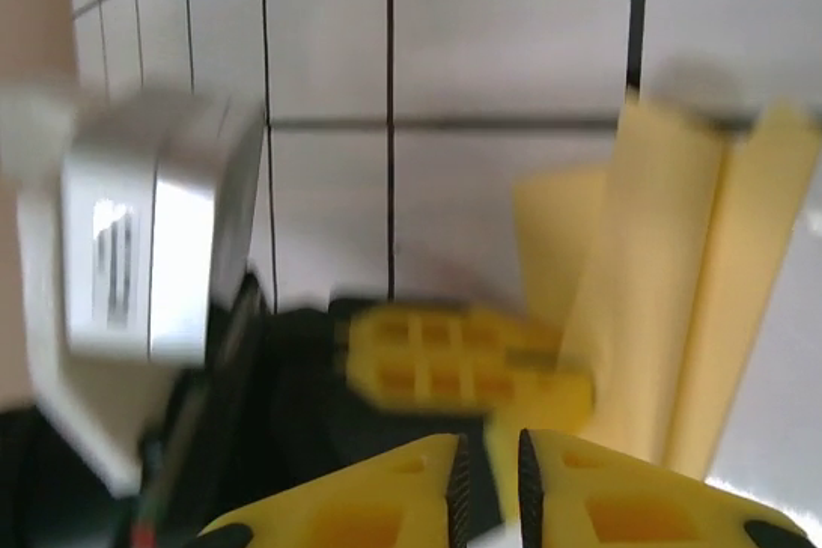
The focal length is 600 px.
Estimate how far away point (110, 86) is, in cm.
48.6
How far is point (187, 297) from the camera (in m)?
0.107
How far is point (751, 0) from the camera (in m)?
0.122
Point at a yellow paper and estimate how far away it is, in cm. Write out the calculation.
Location: (764, 187)
Endpoints: (700, 277), (766, 300)
Apparent size = √((766 − 700)² + (300 − 277)²) = 70 px
Physical size ≈ 1.5 cm
Distance from the camera = focal length × physical size / apparent size = 600 × 1.5 / 70 = 12.9 cm
